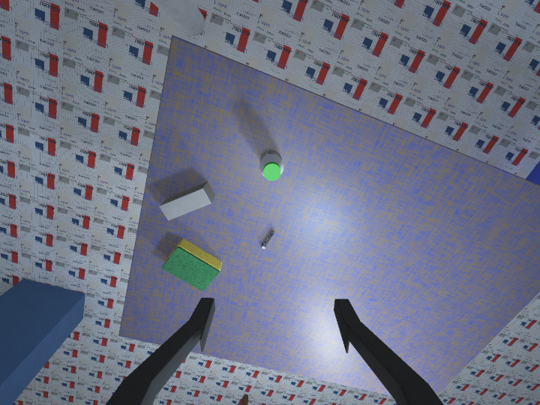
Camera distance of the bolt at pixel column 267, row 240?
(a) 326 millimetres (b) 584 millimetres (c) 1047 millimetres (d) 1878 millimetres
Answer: b
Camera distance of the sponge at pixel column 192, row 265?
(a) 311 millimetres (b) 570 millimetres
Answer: b
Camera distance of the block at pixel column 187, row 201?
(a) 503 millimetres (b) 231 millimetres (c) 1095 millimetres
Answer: a
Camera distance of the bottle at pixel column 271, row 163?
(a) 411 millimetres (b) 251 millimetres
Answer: a
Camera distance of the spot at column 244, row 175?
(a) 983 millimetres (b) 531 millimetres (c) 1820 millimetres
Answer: b
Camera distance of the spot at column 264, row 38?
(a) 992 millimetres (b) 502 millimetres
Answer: a
